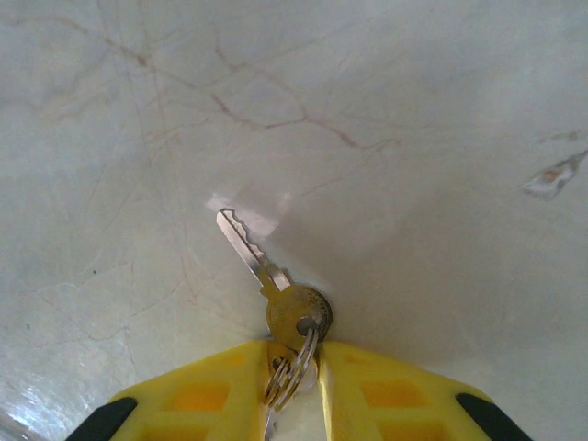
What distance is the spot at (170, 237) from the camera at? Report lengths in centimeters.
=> roughly 9.4 centimeters
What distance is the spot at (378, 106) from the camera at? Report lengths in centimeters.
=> roughly 7.1 centimeters
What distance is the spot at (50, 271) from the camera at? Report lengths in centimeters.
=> roughly 11.0 centimeters
